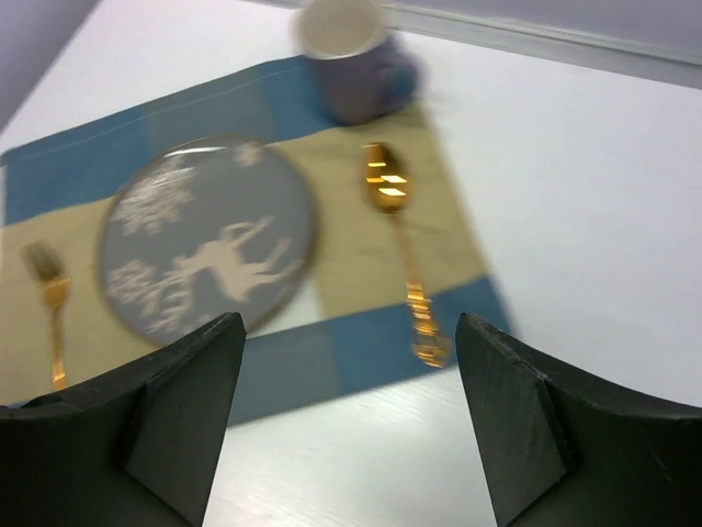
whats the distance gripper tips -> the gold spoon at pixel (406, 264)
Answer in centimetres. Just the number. 23.3
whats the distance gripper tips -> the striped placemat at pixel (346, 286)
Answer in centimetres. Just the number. 22.8
